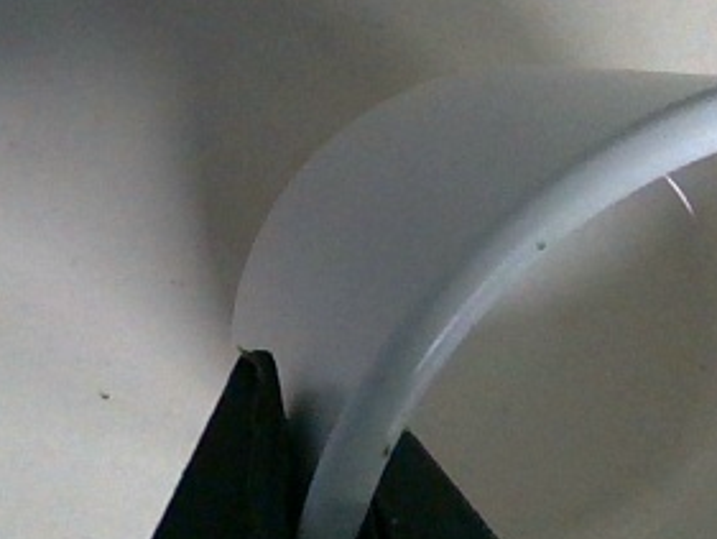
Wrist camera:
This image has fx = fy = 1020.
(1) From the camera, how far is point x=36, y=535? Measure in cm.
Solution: around 17.3 cm
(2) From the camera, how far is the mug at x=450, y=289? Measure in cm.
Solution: around 7.4 cm
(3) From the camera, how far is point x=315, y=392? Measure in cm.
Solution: around 8.5 cm
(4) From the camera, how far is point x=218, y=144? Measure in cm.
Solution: around 17.5 cm
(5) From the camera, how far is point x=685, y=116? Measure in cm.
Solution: around 7.5 cm
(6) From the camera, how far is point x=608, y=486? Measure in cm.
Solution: around 18.3 cm
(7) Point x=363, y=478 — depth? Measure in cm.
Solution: around 7.9 cm
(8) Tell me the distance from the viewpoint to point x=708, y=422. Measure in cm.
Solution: around 18.1 cm
